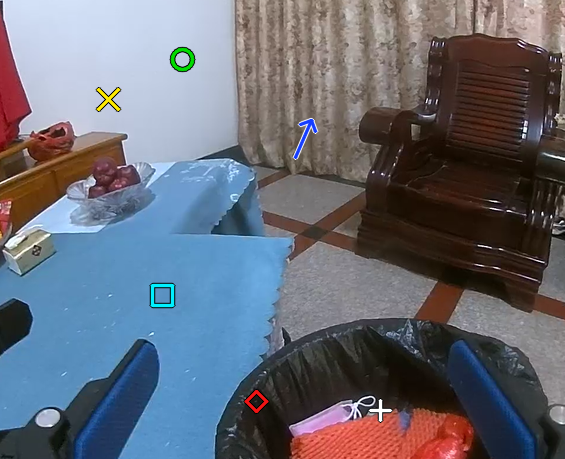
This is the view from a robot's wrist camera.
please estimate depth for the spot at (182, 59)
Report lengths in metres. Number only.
2.241
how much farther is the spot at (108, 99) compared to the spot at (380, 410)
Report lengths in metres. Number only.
1.474
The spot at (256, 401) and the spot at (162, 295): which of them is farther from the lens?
spot at (162, 295)
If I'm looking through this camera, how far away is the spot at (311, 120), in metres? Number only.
2.423
